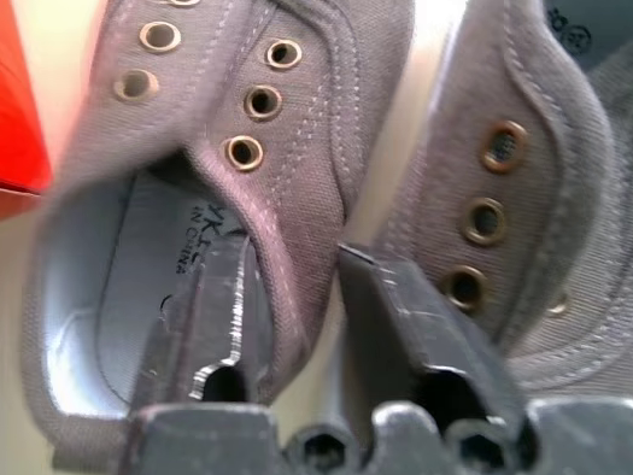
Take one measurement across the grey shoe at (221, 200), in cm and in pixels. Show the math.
Physical size: about 5.8 cm
Opposite edges: (67, 153), (338, 237)
Size in the image = sqrt((338 - 67)^2 + (237 - 153)^2) = 284 px
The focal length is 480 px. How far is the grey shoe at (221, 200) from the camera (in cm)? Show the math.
Depth = focal length * physical size / size in the image = 480 * 5.8 / 284 = 9.8 cm
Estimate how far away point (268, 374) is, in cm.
9.3
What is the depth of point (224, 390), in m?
0.062
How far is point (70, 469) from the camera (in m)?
0.088
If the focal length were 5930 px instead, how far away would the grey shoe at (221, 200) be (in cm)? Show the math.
Depth = focal length * physical size / size in the image = 5930 * 5.8 / 284 = 121.1 cm
